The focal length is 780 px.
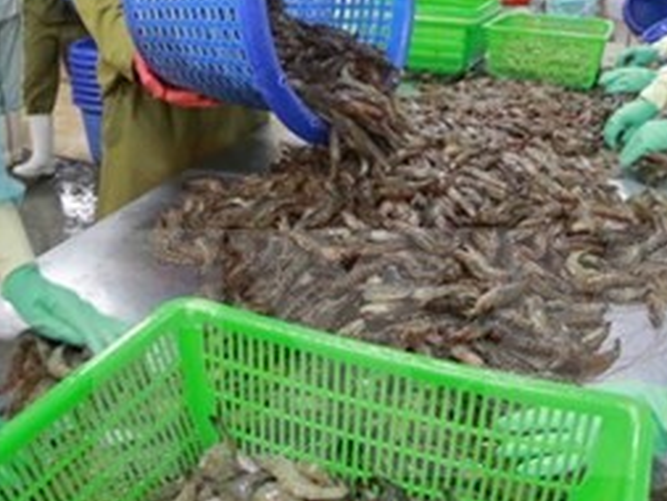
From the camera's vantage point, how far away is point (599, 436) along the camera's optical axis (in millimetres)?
1201

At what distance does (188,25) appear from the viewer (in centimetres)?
237

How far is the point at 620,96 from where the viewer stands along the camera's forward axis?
180 inches

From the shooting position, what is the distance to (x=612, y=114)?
12.7ft

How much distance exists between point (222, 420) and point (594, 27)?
4225 mm

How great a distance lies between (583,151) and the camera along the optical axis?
140 inches

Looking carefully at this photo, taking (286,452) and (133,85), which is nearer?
(286,452)

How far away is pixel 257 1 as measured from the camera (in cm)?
206

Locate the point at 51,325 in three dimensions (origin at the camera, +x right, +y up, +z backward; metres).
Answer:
(-0.66, -0.16, -1.94)

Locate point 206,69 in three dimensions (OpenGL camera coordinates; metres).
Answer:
(-0.39, 0.57, -2.43)

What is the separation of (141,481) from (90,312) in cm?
58

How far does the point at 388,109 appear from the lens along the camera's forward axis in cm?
288

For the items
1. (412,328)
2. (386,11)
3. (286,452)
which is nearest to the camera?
(286,452)

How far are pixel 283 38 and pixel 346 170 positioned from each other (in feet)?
1.71

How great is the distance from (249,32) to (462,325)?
97 cm

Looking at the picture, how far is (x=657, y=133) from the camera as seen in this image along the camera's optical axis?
3124mm

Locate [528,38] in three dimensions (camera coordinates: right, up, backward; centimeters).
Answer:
(127, 138, -484)

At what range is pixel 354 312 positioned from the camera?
6.89 feet

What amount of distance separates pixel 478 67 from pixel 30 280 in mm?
3716

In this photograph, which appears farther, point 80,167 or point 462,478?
point 80,167

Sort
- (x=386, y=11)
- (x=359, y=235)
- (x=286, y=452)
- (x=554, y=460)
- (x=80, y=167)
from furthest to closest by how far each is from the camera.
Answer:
(x=80, y=167) > (x=386, y=11) > (x=359, y=235) > (x=286, y=452) > (x=554, y=460)

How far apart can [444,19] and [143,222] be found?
8.88 ft

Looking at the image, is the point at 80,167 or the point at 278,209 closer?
the point at 278,209
